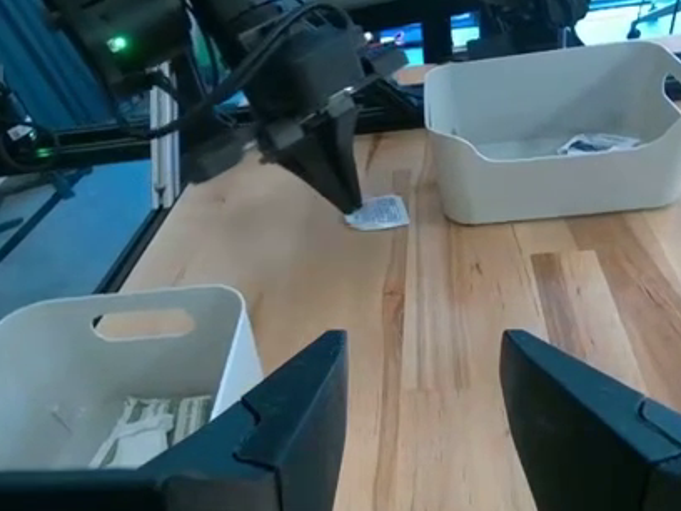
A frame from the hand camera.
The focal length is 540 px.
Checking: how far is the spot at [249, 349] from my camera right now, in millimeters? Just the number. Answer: 269
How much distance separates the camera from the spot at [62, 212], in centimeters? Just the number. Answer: 243.0
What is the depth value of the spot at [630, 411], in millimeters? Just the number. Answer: 67
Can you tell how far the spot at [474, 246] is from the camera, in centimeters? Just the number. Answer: 39.3
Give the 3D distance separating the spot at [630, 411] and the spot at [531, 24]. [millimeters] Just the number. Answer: 518
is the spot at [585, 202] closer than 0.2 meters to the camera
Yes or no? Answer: no
